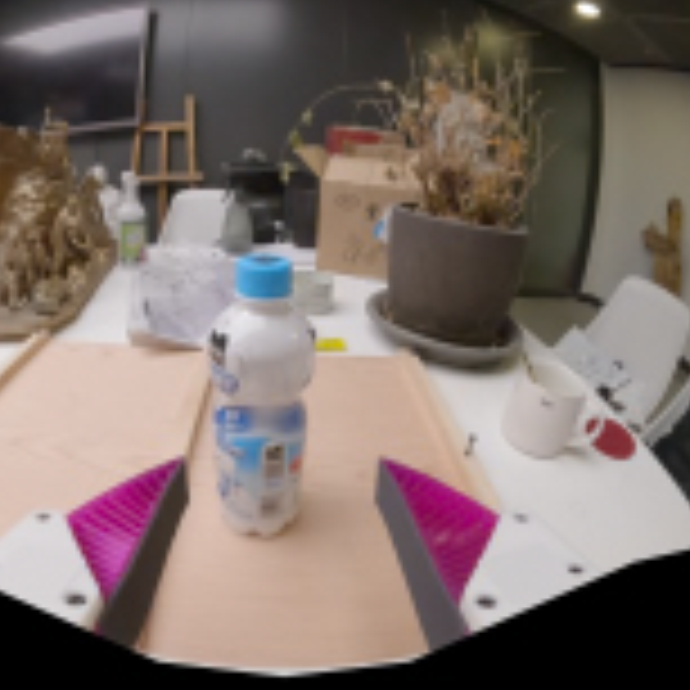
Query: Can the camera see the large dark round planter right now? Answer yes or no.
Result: yes
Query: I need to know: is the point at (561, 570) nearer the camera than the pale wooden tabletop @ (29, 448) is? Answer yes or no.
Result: yes
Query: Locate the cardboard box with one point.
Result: (358, 209)
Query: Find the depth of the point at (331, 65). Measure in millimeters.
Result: Maybe 2082 millimeters.
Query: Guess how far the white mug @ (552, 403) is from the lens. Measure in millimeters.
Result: Roughly 365 millimeters.
